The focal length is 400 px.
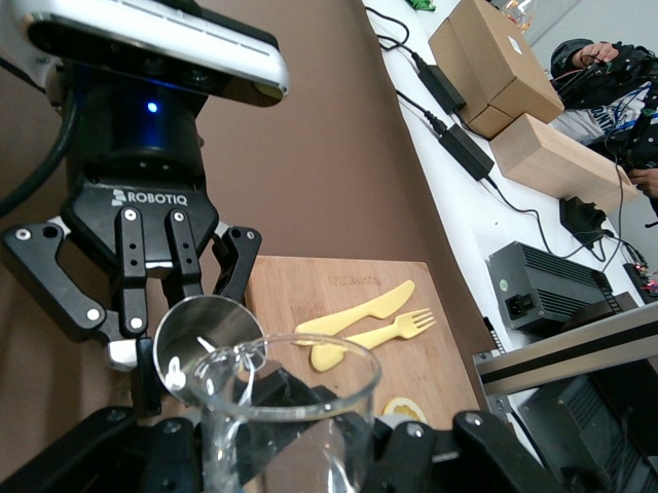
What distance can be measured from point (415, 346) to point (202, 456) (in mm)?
349

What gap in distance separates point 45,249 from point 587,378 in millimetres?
577

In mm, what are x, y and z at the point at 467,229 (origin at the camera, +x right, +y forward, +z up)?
(216, 632, 30)

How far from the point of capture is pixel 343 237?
47.1 cm

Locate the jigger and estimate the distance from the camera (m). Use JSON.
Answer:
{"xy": [206, 329], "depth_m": 0.209}

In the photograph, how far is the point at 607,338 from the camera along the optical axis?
0.357m

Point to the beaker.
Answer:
(283,410)

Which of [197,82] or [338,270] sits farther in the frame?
[338,270]

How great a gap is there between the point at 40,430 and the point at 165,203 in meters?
0.169

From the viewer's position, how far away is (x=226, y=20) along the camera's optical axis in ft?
0.612

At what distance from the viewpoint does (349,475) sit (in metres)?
0.088

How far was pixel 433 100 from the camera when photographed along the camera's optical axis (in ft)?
2.631

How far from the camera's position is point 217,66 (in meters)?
0.179

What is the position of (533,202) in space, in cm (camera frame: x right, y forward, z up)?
(41.7, 82.0, 9.4)

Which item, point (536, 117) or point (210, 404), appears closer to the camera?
point (210, 404)

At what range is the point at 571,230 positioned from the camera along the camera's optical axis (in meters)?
0.844

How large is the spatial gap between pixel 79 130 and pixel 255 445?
18.6 centimetres

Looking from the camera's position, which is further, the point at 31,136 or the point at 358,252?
the point at 358,252

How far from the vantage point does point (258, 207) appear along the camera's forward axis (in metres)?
0.424
